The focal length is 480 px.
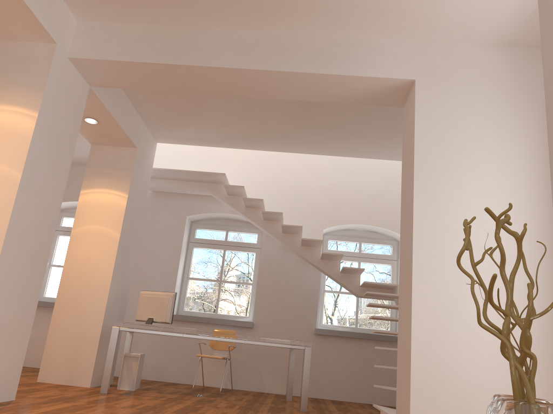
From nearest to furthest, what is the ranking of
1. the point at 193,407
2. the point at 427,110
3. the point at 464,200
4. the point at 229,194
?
1. the point at 464,200
2. the point at 427,110
3. the point at 193,407
4. the point at 229,194

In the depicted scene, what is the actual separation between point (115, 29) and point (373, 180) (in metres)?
4.95

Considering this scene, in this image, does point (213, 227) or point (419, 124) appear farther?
point (213, 227)

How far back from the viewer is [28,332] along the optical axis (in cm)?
413

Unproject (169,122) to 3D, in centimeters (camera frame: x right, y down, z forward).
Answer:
(-144, -113, 642)

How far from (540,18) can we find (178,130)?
5336 millimetres

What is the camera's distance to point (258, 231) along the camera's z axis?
27.1 ft

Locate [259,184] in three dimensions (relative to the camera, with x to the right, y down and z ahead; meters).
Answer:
(-0.29, -0.38, 8.16)

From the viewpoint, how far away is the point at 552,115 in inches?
67.4

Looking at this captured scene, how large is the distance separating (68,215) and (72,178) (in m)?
0.67

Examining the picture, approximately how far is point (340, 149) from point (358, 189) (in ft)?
5.09

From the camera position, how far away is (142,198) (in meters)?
6.70

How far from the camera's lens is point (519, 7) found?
3790mm

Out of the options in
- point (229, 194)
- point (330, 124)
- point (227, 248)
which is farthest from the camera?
point (227, 248)

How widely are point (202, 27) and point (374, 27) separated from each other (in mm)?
1562

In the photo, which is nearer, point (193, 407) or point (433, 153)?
point (433, 153)

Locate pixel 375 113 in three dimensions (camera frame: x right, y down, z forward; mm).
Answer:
(1159, -1102, 5632)

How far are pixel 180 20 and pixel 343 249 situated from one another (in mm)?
6517

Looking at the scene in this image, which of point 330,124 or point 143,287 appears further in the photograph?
point 143,287

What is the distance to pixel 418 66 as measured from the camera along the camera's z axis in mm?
4224

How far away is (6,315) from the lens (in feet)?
12.4

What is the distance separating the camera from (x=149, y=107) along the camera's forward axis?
604 cm

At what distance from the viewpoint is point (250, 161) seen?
27.2ft
